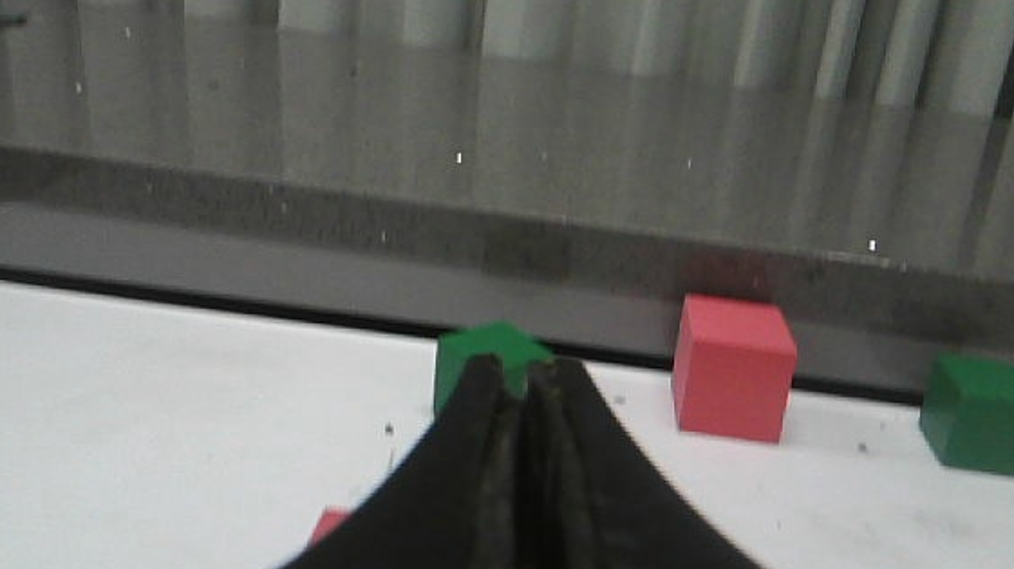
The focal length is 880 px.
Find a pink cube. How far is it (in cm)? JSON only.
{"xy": [736, 356], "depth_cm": 50.9}
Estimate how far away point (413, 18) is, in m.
1.18
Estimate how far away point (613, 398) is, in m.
0.56
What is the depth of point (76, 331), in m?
0.56
